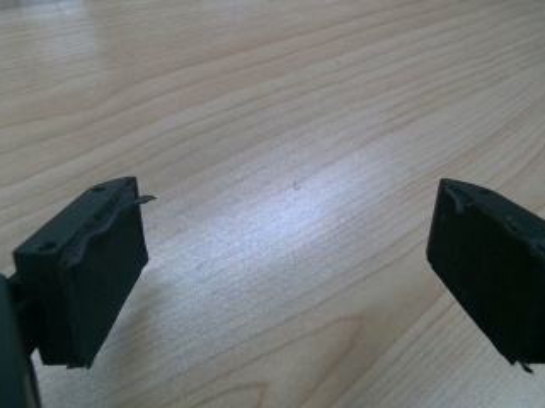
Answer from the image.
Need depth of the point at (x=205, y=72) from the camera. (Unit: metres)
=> 0.17 metres
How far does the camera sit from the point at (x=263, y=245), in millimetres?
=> 134 millimetres
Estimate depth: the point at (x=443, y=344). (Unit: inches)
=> 5 inches
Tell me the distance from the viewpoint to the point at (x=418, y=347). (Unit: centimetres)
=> 13 centimetres
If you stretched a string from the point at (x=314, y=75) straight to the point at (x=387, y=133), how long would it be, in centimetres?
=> 5 centimetres
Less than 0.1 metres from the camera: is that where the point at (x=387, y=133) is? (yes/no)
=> No
